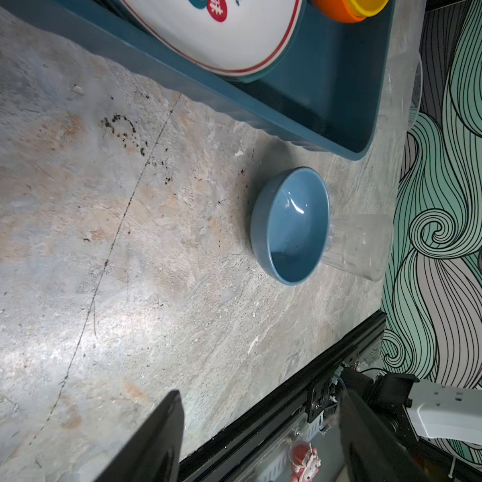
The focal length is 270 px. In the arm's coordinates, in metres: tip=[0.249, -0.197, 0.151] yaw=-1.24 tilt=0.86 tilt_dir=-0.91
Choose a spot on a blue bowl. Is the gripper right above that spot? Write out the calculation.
Blue bowl: pixel (289, 216)
Where the gripper would land: (104, 294)
Error right in the image: about 0.205 m
Error up in the image: about 0.035 m
Image right, in the arm's axes = (cos(yaw), sin(yaw)) = (cos(-1.24), sin(-1.24)) = (0.325, -0.946)
Image up, in the arm's axes = (-sin(yaw), cos(yaw)) = (0.946, 0.325)
Move = error right * image right + error up * image up = 0.205 * (0.325, -0.946) + 0.035 * (0.946, 0.325) = (0.100, -0.183) m
New position = tip + move = (0.249, -0.197) + (0.100, -0.183) = (0.349, -0.380) m
Length of the move = sqrt(0.100^2 + (-0.183)^2) = 0.209 m
Lined up (within 0.02 m)? 0.209 >= 0.02, so no
